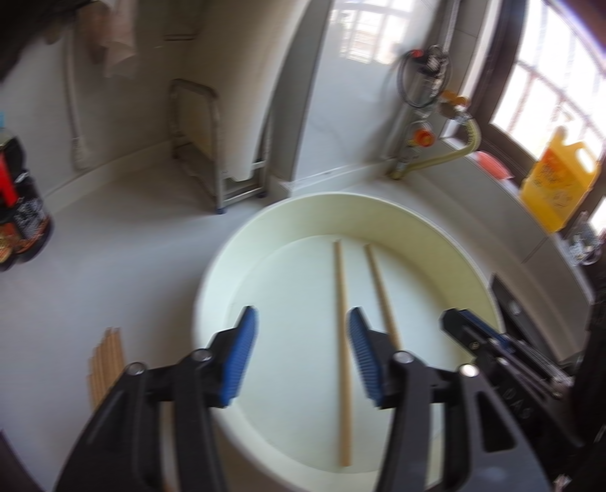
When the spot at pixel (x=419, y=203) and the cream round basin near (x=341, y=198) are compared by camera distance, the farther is the spot at pixel (x=419, y=203).
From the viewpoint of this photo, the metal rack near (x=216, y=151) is 23.4cm away.
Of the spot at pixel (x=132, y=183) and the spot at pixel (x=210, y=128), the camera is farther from the spot at pixel (x=132, y=183).
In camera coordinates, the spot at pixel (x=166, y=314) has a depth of 20.5cm.
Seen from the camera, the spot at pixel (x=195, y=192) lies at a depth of 33.2cm.
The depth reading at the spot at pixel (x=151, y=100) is 27.8cm.
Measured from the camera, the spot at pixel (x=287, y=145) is 28.1cm away.
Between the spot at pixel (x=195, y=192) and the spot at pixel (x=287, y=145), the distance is 16.5cm.
